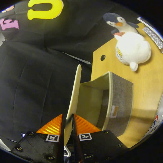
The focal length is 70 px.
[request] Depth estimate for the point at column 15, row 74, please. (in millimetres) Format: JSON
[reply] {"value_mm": 562}
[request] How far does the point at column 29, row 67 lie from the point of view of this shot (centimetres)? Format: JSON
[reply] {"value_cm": 66.7}
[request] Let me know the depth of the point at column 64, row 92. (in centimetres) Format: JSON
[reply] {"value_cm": 84.6}
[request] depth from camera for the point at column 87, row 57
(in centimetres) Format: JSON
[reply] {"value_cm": 89.5}
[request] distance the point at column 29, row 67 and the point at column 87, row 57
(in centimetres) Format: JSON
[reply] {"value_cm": 71.7}
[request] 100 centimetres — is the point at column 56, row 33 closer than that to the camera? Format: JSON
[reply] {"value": true}
